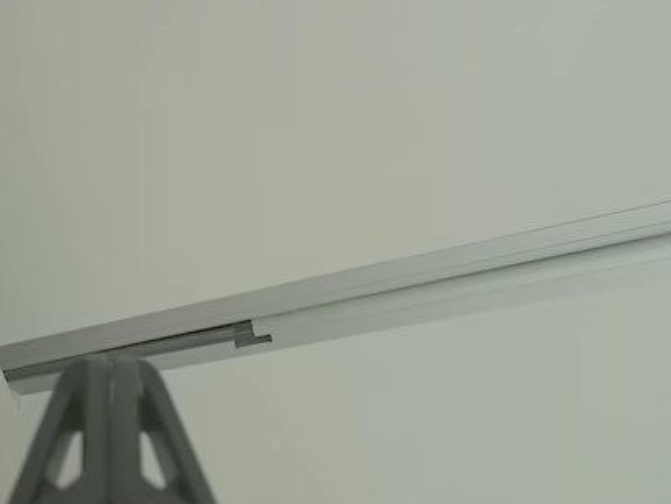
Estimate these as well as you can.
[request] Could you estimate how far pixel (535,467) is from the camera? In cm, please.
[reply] About 83.5 centimetres
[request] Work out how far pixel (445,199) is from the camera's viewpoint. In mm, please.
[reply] About 722 millimetres
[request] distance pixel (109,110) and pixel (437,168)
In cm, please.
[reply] About 27.5 centimetres
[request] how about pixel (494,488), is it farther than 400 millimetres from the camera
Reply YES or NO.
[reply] YES
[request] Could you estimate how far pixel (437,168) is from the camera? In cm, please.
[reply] About 71.2 centimetres
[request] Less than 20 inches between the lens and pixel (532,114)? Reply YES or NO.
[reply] NO
